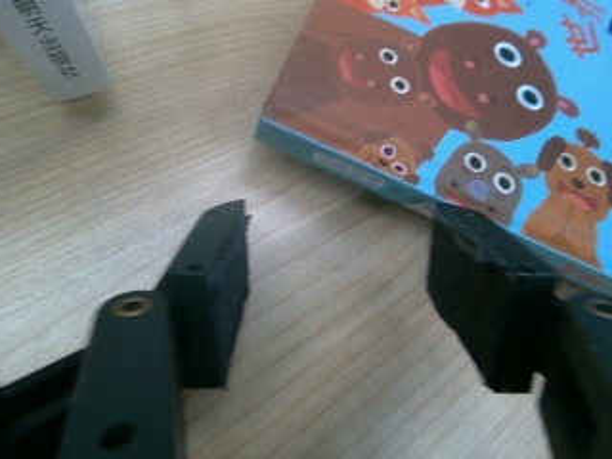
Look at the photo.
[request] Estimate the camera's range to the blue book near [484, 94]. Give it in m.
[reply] 0.122 meters
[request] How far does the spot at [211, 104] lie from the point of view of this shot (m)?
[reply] 0.123 meters
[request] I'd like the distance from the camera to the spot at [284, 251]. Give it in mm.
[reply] 114 millimeters
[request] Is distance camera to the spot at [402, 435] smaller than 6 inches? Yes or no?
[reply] yes
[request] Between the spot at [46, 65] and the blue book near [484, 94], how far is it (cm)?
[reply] 11.5 centimeters
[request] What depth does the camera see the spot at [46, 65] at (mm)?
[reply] 93 millimeters
